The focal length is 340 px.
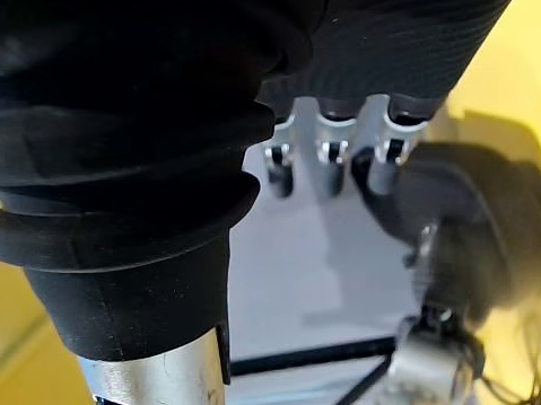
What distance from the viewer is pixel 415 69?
89 mm

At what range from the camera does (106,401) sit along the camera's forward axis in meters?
0.078

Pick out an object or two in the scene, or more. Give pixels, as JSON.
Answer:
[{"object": "housing", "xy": [476, 228]}]

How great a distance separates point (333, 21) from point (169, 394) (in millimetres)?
91

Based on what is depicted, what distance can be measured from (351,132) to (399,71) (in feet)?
0.263

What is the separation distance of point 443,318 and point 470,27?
331 millimetres

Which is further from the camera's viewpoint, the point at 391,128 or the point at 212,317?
the point at 391,128

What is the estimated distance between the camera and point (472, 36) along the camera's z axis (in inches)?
3.10

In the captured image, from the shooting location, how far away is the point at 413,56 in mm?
84

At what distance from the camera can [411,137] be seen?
15.7 centimetres

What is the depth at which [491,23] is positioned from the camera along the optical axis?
0.253 feet

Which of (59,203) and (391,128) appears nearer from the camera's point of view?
(59,203)

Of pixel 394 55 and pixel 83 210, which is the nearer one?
pixel 83 210

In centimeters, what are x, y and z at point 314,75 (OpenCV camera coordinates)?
(1.1, -3.2, 9.1)

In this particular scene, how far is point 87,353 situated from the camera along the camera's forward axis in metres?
0.073

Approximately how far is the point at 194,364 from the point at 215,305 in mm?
16

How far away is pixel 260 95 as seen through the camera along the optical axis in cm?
9.9

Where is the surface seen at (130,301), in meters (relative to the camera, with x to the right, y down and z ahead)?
(-0.028, 0.020, 0.069)
